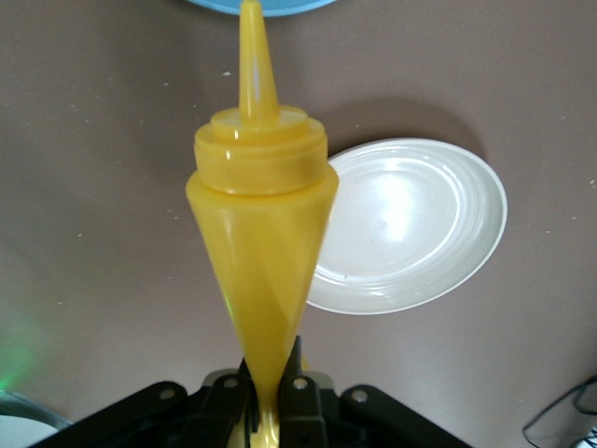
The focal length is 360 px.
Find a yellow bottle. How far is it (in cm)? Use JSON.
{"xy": [262, 187], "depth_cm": 10.0}
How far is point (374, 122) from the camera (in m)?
0.259
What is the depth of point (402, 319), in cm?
42.9
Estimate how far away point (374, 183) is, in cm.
28.8
